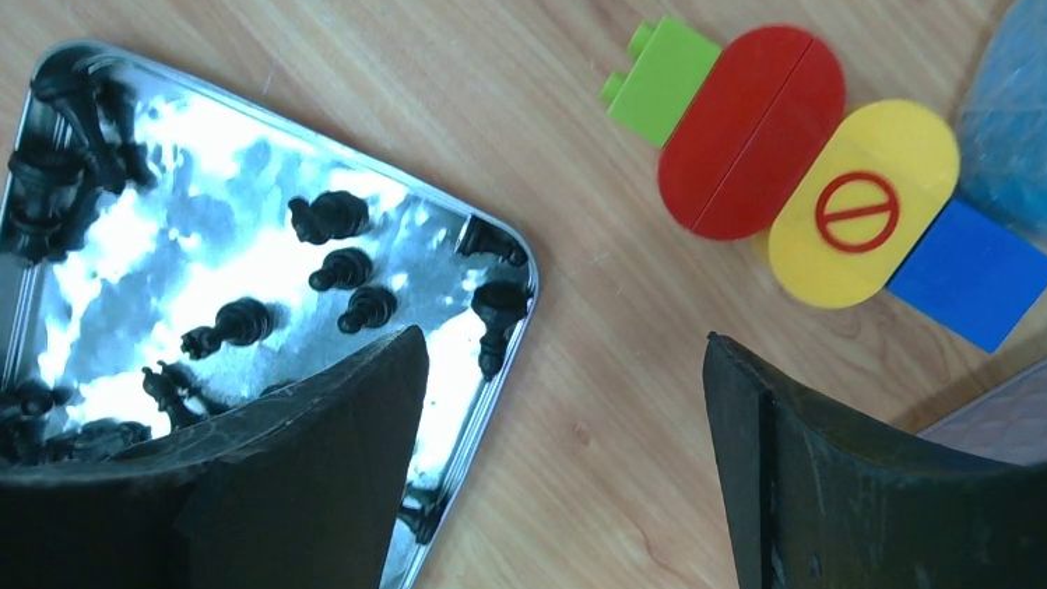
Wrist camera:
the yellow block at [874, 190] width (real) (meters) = 0.038
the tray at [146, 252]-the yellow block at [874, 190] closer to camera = yellow block
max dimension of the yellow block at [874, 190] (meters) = 0.063
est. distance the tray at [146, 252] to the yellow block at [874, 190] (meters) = 0.252
